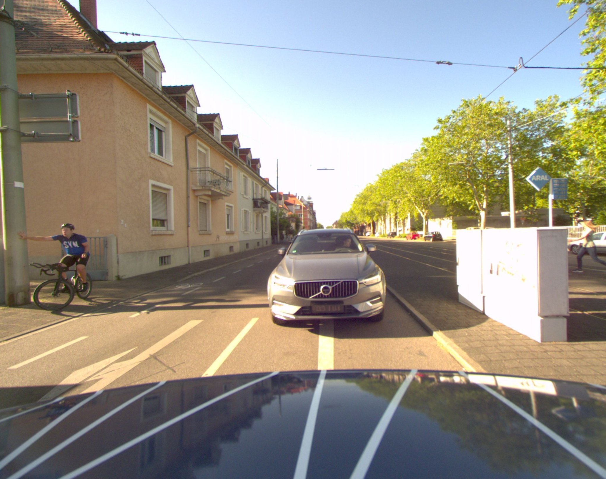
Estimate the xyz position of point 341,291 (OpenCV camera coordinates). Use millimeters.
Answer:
(560, 724, 3722)

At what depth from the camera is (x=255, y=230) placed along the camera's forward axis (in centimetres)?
2755

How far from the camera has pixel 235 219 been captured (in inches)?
862

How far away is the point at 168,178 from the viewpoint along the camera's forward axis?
42.2 ft

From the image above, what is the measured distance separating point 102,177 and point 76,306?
15.7ft

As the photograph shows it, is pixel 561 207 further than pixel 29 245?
Yes

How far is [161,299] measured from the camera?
7837 mm

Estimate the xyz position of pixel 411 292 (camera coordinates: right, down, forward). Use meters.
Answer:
(2.81, 1.35, 6.68)

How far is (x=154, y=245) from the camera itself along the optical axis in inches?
468

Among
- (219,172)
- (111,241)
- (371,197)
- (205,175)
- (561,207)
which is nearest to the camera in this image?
(111,241)

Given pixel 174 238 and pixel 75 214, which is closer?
pixel 75 214

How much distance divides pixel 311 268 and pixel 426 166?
25927 millimetres

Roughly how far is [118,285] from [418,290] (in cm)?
961

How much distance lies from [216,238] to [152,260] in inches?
263

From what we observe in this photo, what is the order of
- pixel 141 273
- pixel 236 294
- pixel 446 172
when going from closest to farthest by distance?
1. pixel 236 294
2. pixel 141 273
3. pixel 446 172

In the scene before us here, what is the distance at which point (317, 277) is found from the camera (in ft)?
13.4

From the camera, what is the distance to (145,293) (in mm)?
8685

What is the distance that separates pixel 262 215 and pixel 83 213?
21.2 meters

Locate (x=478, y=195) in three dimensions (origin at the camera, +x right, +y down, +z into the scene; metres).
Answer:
(21.06, -5.30, 30.36)

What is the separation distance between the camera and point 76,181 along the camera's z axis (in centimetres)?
984

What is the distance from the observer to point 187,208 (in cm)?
1436

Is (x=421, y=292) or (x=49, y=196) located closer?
(x=421, y=292)

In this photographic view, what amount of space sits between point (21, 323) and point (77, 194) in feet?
18.2
